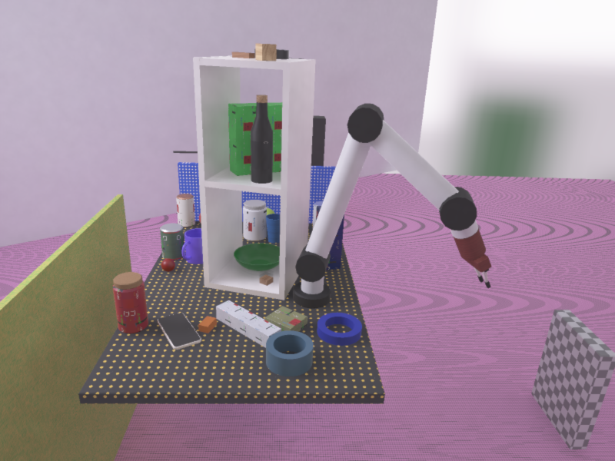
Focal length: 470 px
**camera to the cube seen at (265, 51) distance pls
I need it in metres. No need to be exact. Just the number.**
1.15

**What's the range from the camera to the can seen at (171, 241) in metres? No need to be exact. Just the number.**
1.54

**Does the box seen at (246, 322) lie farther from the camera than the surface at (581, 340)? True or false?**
false

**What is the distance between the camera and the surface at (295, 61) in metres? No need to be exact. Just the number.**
1.16

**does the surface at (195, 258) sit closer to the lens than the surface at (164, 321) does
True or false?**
false

